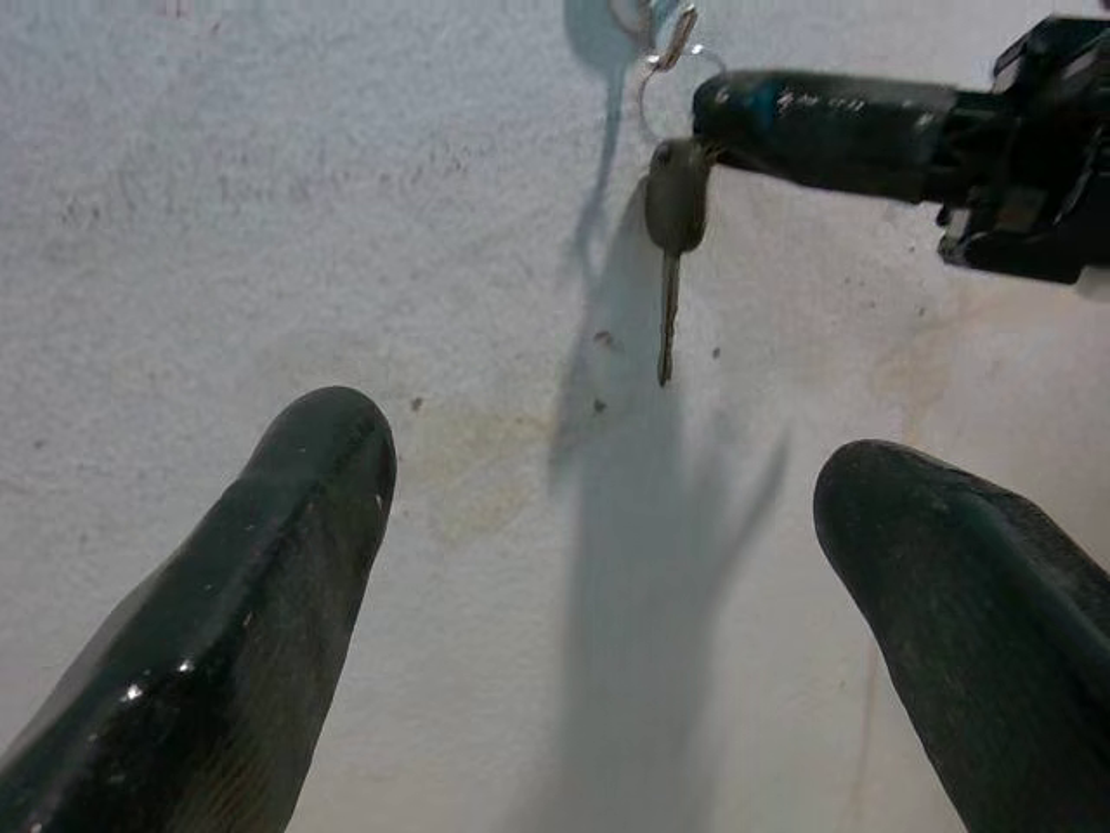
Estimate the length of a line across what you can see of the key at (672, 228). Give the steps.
True size: about 8.7 cm
Edge pixels: (662, 384), (678, 140)
Size in the image = sqrt((678 - 662)^2 + (384 - 140)^2) = 245 px
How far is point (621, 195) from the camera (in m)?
0.236
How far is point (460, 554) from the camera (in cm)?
24.6
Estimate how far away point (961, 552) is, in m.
0.073
